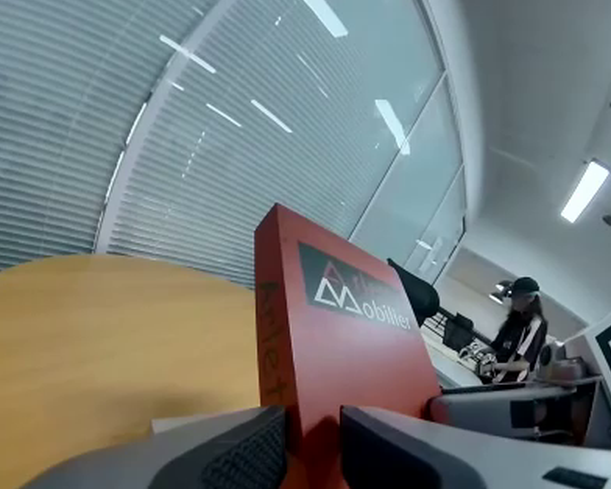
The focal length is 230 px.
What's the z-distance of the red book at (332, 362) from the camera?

About 11.8 cm.

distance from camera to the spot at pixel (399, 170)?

About 145.1 cm.

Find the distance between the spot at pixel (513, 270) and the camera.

About 303.8 cm.

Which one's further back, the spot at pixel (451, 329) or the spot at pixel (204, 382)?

The spot at pixel (451, 329).

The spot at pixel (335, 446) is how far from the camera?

About 9.0 cm.

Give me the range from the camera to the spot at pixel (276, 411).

About 8.9 cm.

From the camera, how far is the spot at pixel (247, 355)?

About 47.2 cm.

